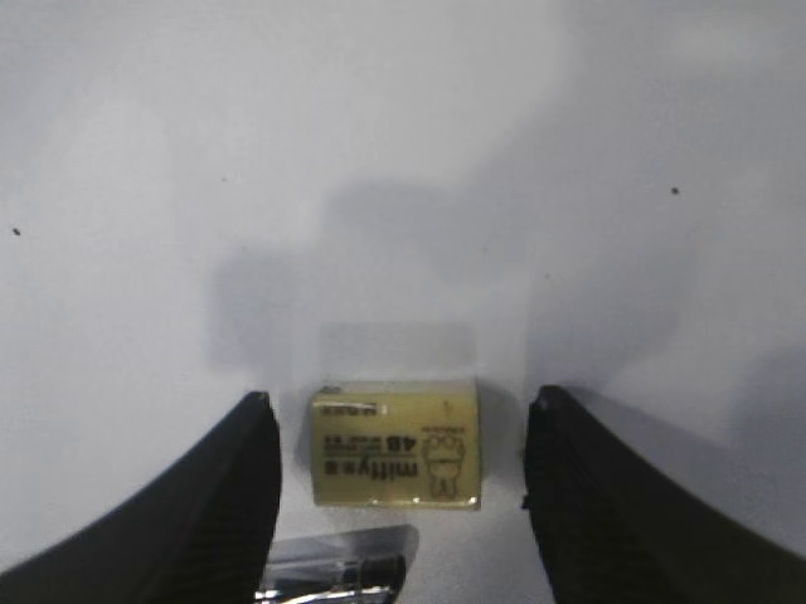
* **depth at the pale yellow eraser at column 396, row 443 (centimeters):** 11.4
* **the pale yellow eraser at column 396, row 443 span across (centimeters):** 3.1
